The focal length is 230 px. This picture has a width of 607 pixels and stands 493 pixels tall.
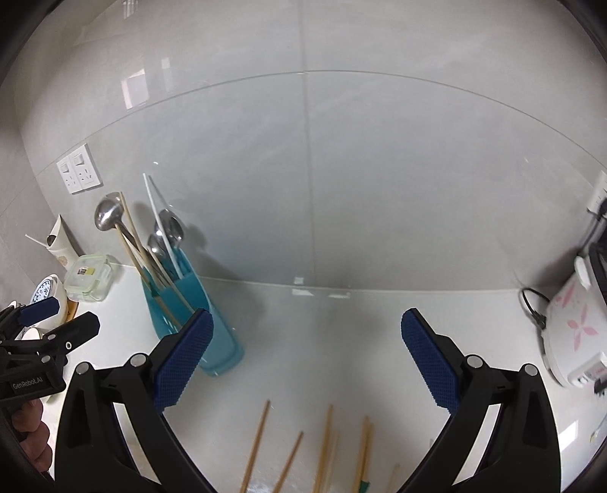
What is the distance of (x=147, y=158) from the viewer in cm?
25.8

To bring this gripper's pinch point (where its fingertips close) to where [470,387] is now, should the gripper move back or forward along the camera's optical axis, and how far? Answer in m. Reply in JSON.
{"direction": "back", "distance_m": 0.079}

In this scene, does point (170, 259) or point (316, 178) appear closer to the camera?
point (316, 178)

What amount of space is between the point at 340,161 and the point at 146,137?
26.2 cm

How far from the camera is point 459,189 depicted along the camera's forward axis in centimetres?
24.1

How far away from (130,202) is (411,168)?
1.446 feet

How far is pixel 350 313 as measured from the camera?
37.5cm

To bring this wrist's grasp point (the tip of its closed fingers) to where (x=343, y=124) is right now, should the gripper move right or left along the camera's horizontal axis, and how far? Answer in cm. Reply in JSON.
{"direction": "right", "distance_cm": 3.4}

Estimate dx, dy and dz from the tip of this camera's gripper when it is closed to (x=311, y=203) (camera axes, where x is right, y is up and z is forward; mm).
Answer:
(2, 91, 161)

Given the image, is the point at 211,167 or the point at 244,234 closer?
the point at 211,167

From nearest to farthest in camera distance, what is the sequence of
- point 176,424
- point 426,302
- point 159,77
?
point 159,77 → point 176,424 → point 426,302

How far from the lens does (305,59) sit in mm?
169

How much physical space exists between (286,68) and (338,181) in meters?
0.142

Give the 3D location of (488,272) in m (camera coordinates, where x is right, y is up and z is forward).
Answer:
(0.331, -0.047, 0.336)

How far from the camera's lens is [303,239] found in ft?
1.103

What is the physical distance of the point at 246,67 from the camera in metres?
0.176

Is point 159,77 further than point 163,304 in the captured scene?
No

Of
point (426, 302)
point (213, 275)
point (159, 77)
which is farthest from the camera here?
point (213, 275)

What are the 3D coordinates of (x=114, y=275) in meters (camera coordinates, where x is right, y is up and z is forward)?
(-0.514, -0.075, 0.454)

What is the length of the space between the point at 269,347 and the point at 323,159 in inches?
11.14

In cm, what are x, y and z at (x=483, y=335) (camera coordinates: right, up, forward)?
(31.3, -15.9, 30.9)

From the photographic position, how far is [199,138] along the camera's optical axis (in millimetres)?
237

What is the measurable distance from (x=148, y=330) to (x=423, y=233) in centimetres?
50.7

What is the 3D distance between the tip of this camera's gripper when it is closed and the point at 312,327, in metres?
0.251

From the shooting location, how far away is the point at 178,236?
305mm

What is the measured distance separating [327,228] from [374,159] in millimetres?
116

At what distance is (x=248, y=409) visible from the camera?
0.875 ft
